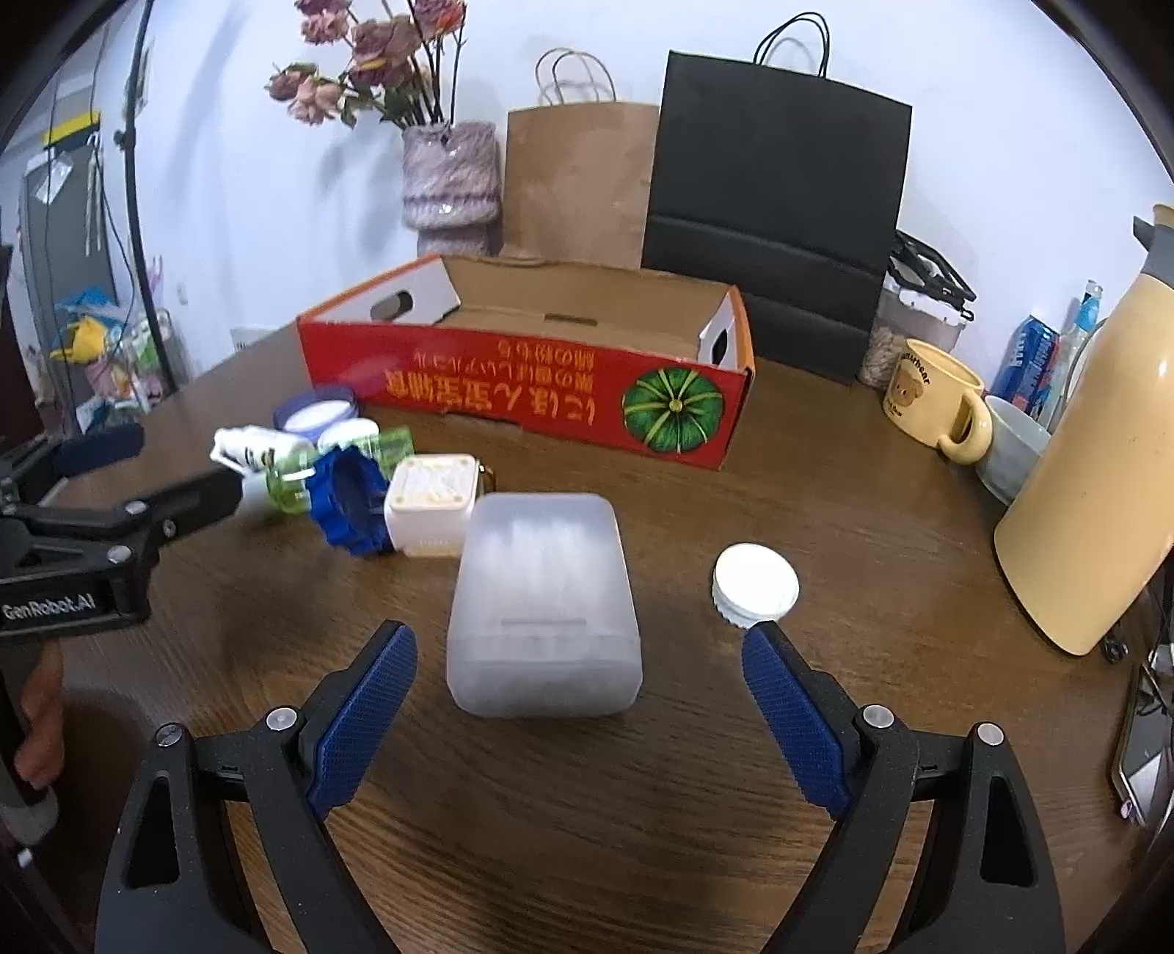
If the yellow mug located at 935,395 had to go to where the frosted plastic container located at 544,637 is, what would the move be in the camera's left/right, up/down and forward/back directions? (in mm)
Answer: left by 330 millimeters, down by 135 millimeters, back by 168 millimeters
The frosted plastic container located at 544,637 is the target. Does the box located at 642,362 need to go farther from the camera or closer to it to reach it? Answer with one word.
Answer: closer
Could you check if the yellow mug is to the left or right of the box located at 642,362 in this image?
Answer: right
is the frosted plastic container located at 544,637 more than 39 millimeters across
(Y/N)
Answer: Y
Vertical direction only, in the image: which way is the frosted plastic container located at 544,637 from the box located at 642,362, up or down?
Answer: down
